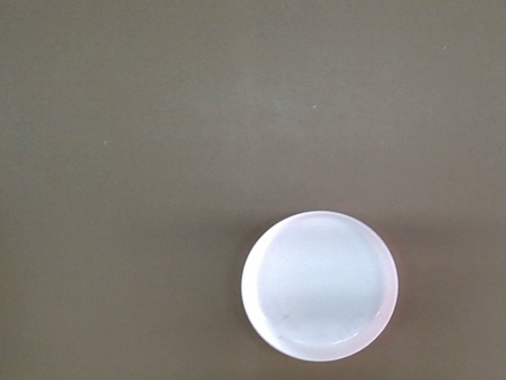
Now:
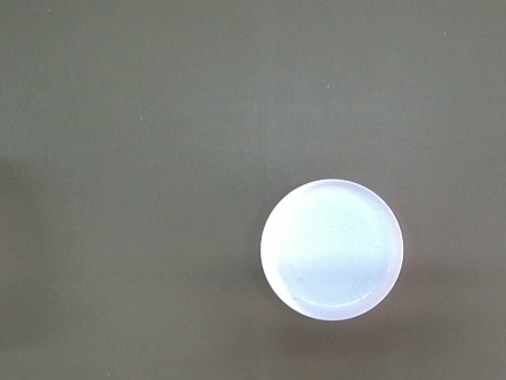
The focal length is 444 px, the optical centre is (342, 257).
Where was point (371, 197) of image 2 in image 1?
[363, 229]
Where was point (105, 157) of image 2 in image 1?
[66, 186]
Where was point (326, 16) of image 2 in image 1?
[311, 28]
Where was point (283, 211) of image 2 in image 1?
[267, 244]
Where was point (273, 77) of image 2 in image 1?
[252, 96]
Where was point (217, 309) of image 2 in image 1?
[196, 349]
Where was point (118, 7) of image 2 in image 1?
[73, 17]
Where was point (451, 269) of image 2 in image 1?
[449, 304]
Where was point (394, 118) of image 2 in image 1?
[388, 142]
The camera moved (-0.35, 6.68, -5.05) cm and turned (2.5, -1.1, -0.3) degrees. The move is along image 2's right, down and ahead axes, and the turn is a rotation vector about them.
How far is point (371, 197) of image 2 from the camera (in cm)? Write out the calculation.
In image 1: (363, 229)
Lens distortion: small
Without the rotation = (363, 229) rotated by (-2.5, 1.1, 0.3) degrees = (372, 249)
Parallax in y = 249 - 197 = 52 px
Pixels from centre = 249 - 257 = -8 px
Depth = (focal length * move down - pixels from centre * move ahead) / parallax = (444 * 6.68 - (-8) * (-5.05)) / 52 = (2965.92 - 40.4) / 52 = 2925.52 / 52 = 56.3 cm
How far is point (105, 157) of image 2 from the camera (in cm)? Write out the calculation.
In image 1: (66, 186)
Lens distortion: small
Without the rotation = (66, 186) rotated by (-2.5, 1.1, 0.3) degrees = (80, 205)
Parallax in y = 205 - 157 = 48 px
Pixels from centre = 205 - 257 = -52 px
Depth = (focal length * move down - pixels from centre * move ahead) / parallax = (444 * 6.68 - (-52) * (-5.05)) / 48 = (2965.92 - 262.6) / 48 = 2703.32 / 48 = 56.3 cm
